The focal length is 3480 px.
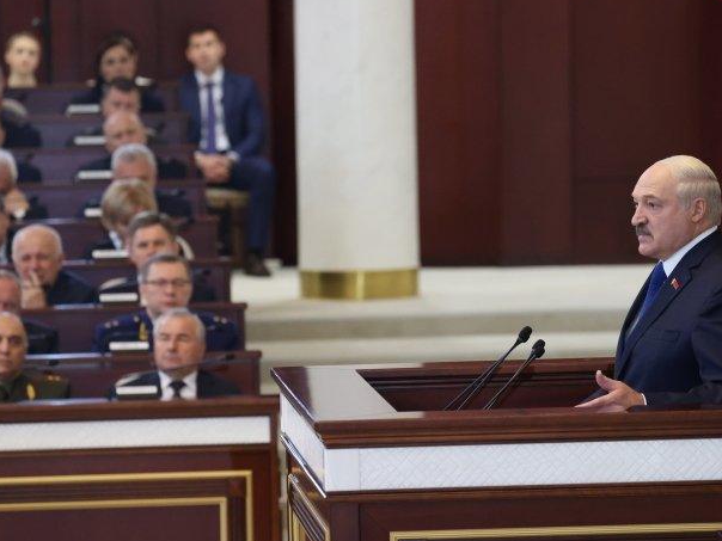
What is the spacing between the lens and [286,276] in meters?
21.7

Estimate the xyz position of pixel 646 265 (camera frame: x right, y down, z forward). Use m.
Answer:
(1.81, -0.03, 22.03)

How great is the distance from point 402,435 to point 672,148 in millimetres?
17222

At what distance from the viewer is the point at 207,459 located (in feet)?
31.0

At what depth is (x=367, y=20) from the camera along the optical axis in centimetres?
1775

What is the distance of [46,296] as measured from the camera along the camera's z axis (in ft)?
46.9

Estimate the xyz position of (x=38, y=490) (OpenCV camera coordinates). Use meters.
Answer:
(-0.85, 0.58, 9.21)

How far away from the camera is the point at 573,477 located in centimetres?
563

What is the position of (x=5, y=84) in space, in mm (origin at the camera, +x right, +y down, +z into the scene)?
(-2356, -1236, 23071)

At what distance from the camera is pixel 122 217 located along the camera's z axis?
15504 millimetres

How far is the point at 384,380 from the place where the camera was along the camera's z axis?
675cm

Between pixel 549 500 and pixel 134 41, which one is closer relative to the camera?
pixel 549 500

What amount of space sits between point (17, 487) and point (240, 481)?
2.04 ft

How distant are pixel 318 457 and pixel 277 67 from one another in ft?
60.6

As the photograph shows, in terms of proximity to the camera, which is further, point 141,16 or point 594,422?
point 141,16

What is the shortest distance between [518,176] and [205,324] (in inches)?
382

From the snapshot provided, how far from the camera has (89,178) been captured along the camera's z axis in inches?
714

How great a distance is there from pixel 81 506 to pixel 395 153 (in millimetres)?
8896

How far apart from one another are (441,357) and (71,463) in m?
5.94

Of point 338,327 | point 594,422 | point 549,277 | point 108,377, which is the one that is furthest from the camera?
point 549,277

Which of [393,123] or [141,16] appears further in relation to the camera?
[141,16]

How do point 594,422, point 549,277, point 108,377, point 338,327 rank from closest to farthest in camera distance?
point 594,422, point 108,377, point 338,327, point 549,277

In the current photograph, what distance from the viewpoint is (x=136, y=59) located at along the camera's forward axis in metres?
22.2
